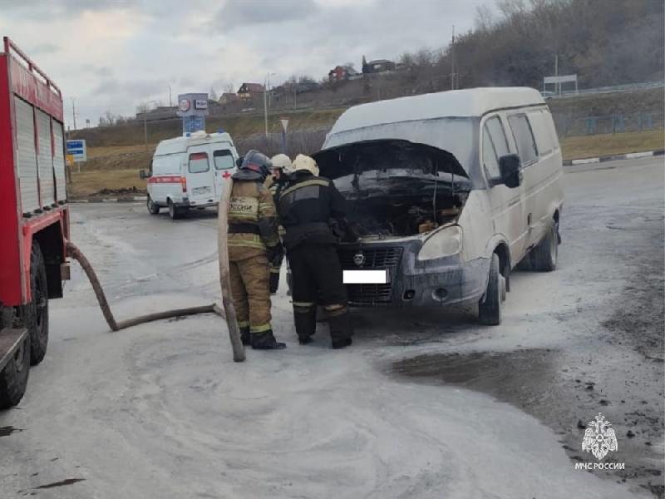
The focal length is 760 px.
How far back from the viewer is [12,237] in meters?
4.95

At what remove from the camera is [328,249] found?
6.41 metres

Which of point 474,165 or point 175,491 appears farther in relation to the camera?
point 474,165

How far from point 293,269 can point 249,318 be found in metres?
0.59

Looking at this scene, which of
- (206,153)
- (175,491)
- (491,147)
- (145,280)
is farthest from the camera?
(206,153)

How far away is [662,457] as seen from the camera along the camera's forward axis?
392 centimetres

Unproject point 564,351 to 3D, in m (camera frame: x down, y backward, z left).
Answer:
(0.80, -5.94, -1.82)

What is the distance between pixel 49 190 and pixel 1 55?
1.98m

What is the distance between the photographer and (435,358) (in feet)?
19.6

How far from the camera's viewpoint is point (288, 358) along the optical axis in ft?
20.3

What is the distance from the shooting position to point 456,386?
5.25m

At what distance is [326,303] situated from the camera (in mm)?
6418

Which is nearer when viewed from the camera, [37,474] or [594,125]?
[37,474]

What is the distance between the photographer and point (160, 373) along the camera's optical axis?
232 inches

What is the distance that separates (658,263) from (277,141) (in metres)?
42.4

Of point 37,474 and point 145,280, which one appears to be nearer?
point 37,474

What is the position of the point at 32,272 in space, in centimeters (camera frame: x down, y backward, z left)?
(18, -587, 233)

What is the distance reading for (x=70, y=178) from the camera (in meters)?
46.3

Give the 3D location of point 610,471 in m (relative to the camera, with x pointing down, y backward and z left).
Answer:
(1.11, -3.78, -1.39)

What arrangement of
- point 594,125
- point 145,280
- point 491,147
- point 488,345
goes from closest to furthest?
point 488,345 → point 491,147 → point 145,280 → point 594,125

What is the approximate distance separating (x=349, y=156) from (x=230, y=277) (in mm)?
1962

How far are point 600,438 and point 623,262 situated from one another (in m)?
5.97

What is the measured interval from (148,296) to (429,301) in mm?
4359
